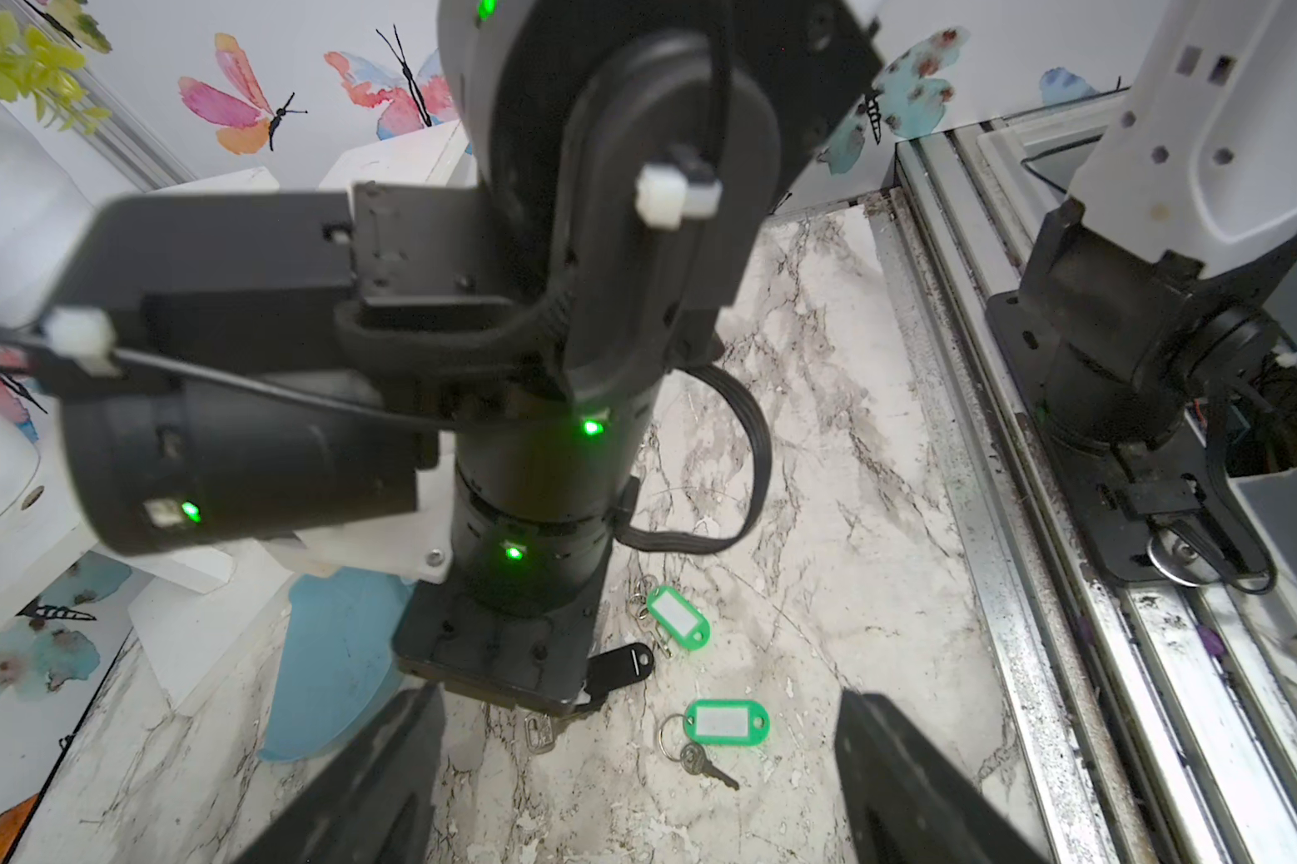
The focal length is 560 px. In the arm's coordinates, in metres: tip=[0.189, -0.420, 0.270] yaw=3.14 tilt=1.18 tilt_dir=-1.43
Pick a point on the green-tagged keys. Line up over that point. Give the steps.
Green-tagged keys: pixel (724, 722)
Where the gripper would land: (798, 830)
Offset right in the image ≈ -0.031 m
Offset up in the image ≈ 0.047 m
Image right, in the arm's axes = (cos(yaw), sin(yaw)) = (cos(3.14), sin(3.14)) = (-1.000, 0.002)
Image up, in the arm's axes = (-sin(yaw), cos(yaw)) = (-0.002, -1.000)
Move = offset right × image right + offset up × image up = -0.031 × (-1.000, 0.002) + 0.047 × (-0.002, -1.000) = (0.031, -0.047) m
New position = tip + move = (0.189, -0.420) + (0.031, -0.047) = (0.220, -0.467) m
Distance to move = √(0.031² + (-0.047)²) = 0.056 m
Lined up before the move (within 0.02 m)? 0.056 ≥ 0.02, so no
